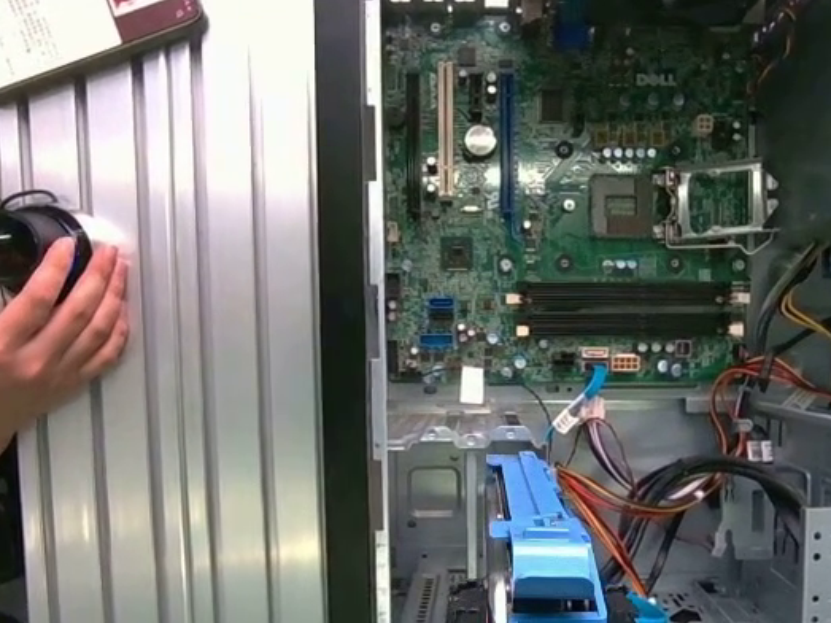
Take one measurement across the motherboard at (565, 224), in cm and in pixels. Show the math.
True size ≈ 23.0 cm
Opposite edges: (563, 382), (569, 30)
Size in pixels = √((569 - 563)² + (382 - 30)²) = 352 px
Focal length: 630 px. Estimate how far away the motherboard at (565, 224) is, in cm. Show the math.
Depth = focal length · true size / size in pixels = 630 · 23.0 / 352 = 41.2 cm
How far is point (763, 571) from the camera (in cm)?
40.5
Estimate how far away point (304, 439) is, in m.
0.44
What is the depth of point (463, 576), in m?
0.43
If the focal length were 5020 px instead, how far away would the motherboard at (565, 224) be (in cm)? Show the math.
Depth = focal length · true size / size in pixels = 5020 · 23.0 / 352 = 328.0 cm
